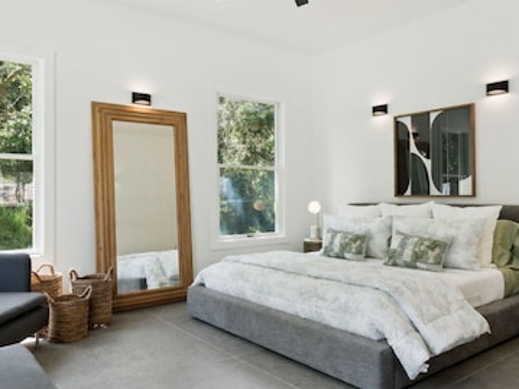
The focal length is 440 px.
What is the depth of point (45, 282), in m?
3.764
